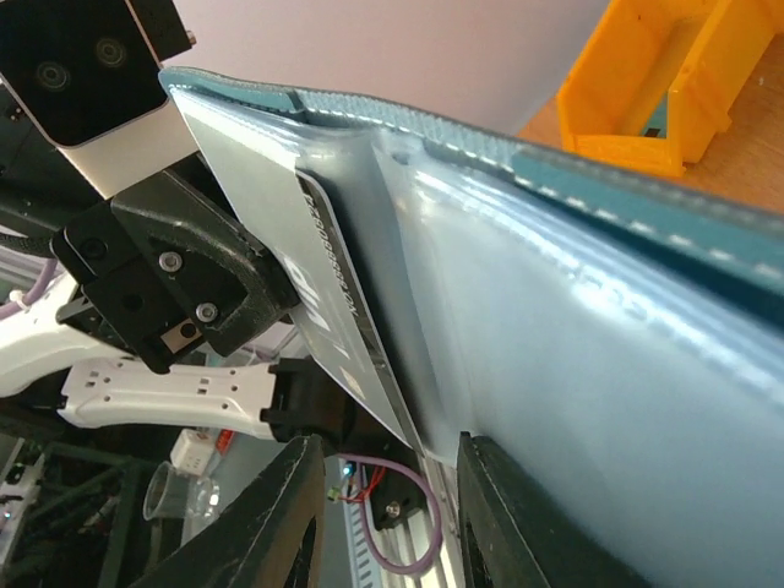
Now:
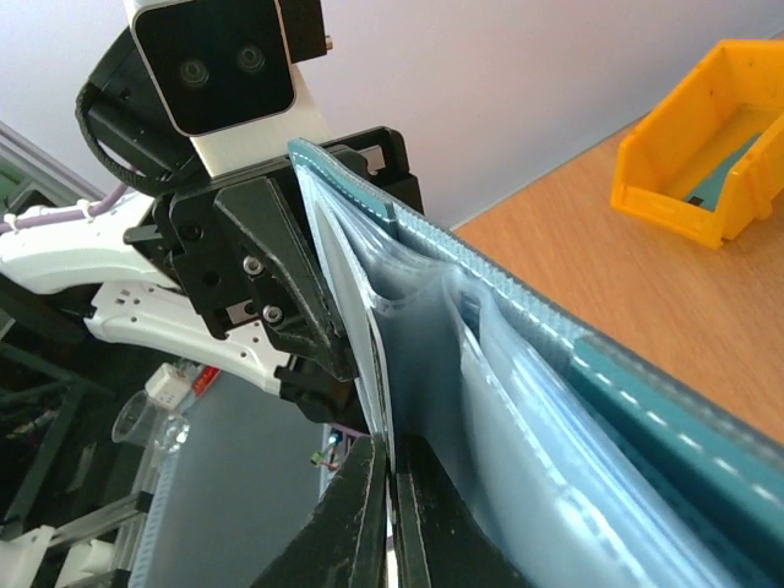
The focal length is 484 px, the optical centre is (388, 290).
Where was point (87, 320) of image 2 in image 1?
[60, 411]
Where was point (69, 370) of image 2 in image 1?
[121, 453]
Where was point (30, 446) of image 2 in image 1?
[100, 536]
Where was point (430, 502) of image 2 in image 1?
on the gripper
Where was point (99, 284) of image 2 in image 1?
[64, 372]
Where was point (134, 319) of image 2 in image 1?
[107, 398]
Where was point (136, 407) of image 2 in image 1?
[162, 479]
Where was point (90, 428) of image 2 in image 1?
hidden
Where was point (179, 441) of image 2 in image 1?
[212, 504]
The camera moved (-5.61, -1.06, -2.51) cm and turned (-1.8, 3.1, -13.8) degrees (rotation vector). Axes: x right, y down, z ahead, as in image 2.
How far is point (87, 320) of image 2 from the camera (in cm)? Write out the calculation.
In image 1: (60, 411)
Lens distortion: small
With the camera's turn undone = (60, 411) rotated by (1.8, -3.1, 13.8) degrees = (4, 312)
Disparity in x = 4 - 87 = -83 px
Pixels from centre = 4 - 388 = -384 px
Depth = (focal length * move right - pixels from centre * move ahead) / disparity = (484 * (-5.61) - (-384) * (-2.51)) / (-83) = (-2715.24 - 963.84) / (-83) = -3679.08 / (-83) = 44.3 cm
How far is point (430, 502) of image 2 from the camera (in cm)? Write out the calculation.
In image 1: it moves with the camera, so can't triangulate
Estimated depth ≈ 6.4 cm
